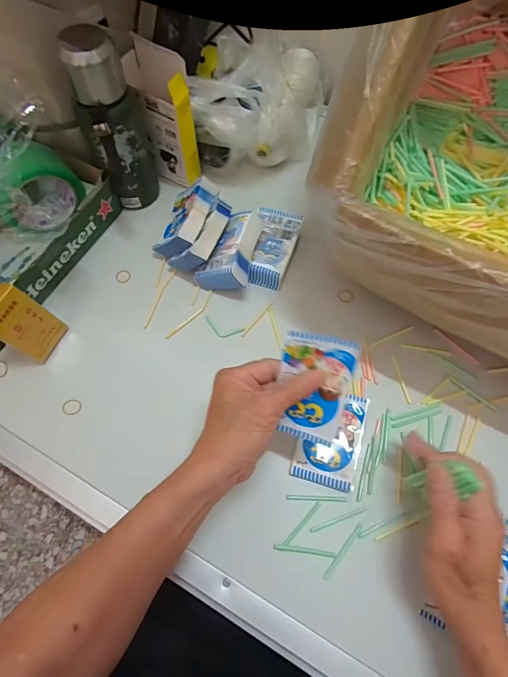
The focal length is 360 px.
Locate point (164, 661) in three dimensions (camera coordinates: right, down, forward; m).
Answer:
(-0.091, 0.327, 0.370)

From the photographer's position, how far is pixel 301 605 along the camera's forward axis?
364 millimetres

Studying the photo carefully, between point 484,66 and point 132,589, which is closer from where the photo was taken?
point 132,589

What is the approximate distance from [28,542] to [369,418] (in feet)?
3.244

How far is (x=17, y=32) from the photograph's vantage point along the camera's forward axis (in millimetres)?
382

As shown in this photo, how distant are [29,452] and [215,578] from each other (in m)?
0.279

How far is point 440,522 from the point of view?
31.0 centimetres

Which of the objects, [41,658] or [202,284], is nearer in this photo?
[41,658]

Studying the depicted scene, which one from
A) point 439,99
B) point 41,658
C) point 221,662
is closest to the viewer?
point 41,658

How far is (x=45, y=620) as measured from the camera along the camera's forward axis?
0.258 metres

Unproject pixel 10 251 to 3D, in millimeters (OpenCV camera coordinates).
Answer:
(-331, -119, 496)

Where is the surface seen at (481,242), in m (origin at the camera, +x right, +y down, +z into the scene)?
(0.237, -0.100, 0.380)

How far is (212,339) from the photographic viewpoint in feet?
1.820

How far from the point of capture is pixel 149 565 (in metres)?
0.286

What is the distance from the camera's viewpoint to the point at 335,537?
1.253 feet

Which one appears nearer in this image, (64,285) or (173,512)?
(173,512)

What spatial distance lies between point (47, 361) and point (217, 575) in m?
0.322

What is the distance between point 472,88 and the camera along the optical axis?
0.425 meters

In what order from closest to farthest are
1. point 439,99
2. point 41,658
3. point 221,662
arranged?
point 41,658
point 221,662
point 439,99

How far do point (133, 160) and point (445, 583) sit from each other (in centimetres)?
56.1

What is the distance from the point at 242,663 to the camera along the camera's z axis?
0.396 meters

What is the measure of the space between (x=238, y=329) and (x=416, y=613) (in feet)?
1.161

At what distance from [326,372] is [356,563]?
0.207m
